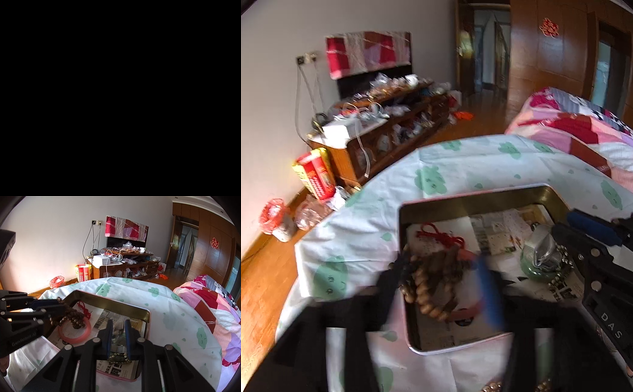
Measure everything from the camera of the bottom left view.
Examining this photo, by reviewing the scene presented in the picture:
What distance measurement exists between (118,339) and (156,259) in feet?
6.195

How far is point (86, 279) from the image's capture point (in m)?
1.275

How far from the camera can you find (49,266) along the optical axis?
1043 mm

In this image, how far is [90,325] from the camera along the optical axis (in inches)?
7.51

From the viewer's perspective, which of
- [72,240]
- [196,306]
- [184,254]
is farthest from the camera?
[184,254]

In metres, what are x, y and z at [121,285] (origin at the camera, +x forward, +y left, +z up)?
(0.328, -0.013, 0.046)

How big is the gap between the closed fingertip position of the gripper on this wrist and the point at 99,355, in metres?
0.072

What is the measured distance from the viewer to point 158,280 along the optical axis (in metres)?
1.896

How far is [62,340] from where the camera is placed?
15.5 centimetres

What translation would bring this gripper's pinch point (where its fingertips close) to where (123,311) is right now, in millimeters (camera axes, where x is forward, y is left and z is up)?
(91, -13, 6)

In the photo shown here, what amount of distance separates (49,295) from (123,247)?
1399 mm

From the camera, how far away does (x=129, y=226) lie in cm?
118.6

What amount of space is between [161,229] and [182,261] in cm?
286.0

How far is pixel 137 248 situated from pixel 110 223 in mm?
611

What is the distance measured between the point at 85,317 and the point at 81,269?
1169 millimetres

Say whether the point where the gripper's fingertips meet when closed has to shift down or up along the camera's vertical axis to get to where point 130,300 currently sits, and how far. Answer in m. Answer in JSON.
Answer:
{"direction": "up", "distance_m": 0.032}

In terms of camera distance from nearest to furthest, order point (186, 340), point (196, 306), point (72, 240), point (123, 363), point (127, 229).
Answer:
point (123, 363)
point (186, 340)
point (196, 306)
point (72, 240)
point (127, 229)

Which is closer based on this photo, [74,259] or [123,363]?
[123,363]

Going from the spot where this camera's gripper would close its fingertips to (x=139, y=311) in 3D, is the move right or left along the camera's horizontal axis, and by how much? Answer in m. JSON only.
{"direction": "right", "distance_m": 0.048}

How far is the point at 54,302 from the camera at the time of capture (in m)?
0.142

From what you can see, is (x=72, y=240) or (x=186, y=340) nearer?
(x=186, y=340)

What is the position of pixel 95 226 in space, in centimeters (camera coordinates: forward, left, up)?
(106.5, 34.1, 111.2)

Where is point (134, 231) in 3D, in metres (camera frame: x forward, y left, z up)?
(1.307, -0.309, 1.189)

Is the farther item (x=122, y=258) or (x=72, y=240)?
(x=122, y=258)

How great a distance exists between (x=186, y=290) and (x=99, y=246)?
1.374 meters

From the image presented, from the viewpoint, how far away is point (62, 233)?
88.4cm

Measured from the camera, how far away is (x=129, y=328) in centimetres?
8.8
